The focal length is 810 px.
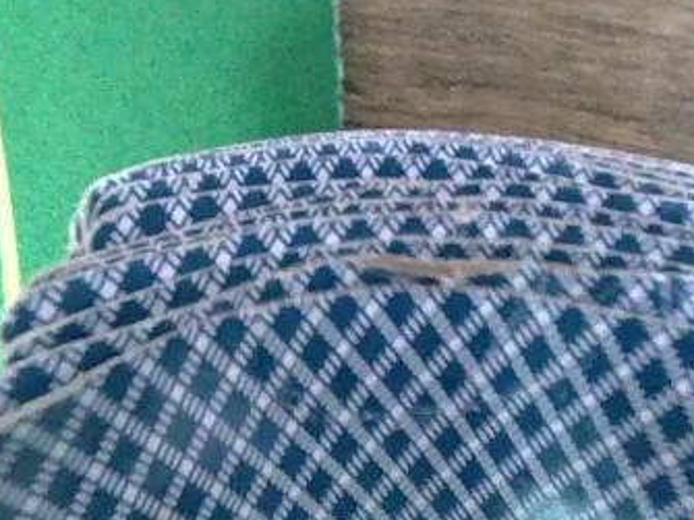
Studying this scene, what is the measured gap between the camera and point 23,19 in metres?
0.08

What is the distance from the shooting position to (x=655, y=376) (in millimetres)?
54

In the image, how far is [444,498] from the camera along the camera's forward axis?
5.9cm

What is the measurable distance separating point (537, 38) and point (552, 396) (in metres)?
0.04

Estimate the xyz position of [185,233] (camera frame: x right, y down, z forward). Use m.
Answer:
(-0.013, -0.002, 0.065)

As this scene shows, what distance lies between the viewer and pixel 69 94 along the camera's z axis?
0.277 ft

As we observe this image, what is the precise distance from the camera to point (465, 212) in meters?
0.07

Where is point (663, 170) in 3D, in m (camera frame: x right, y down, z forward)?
(0.030, -0.008, 0.074)

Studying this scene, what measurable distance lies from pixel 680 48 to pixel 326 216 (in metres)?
0.04

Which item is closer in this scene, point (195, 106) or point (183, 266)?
point (183, 266)

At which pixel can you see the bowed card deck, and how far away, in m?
[384, 479], 0.059 m

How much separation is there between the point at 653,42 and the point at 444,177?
0.084 feet

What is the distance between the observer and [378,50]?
3.16 inches

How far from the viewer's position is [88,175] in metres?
0.09

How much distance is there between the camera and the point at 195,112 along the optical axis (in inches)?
3.29

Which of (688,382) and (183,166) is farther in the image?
(183,166)
